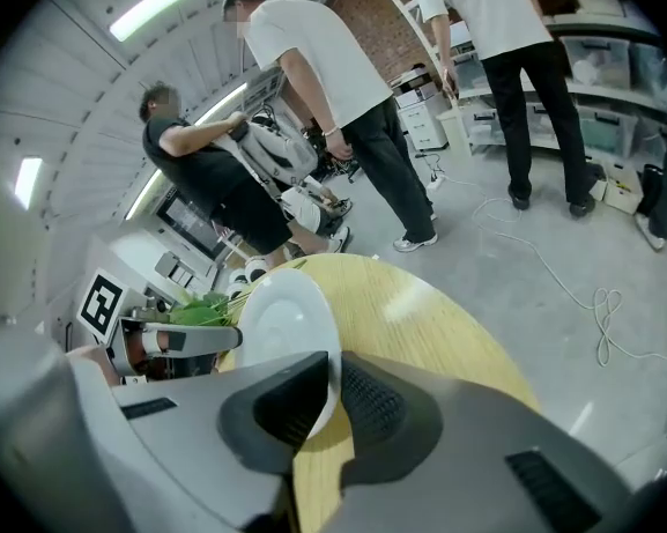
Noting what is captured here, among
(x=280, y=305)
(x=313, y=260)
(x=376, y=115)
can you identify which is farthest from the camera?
(x=376, y=115)

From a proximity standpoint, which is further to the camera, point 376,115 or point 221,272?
point 221,272

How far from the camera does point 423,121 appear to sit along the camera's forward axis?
4.690 ft

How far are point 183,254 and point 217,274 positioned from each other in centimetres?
109.7

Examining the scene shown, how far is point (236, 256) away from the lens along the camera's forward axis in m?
2.132

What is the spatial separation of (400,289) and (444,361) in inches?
2.57

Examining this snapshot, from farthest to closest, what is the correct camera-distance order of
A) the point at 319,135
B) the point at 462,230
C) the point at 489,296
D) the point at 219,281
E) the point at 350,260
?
the point at 219,281 > the point at 319,135 > the point at 462,230 > the point at 489,296 > the point at 350,260

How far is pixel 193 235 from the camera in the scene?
4.429m

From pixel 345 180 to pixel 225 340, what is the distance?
3.015m

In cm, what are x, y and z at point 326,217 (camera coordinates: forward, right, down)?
(174.5, -7.2, -49.6)

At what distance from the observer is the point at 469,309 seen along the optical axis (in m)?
0.686

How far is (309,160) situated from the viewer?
80.4 centimetres

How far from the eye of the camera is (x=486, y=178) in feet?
3.271

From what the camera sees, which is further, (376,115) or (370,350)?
(376,115)

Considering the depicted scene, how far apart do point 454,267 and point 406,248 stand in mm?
363

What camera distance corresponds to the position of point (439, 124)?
140.2 centimetres

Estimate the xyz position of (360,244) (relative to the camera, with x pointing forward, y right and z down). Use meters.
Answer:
(1.494, 0.230, -0.191)

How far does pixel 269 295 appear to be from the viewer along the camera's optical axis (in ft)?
0.498

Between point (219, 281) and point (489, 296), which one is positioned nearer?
point (489, 296)

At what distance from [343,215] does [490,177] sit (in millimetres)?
1488

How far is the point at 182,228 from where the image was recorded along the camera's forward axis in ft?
13.690

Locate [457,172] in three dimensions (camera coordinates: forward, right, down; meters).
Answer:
(1.235, 1.089, -0.830)
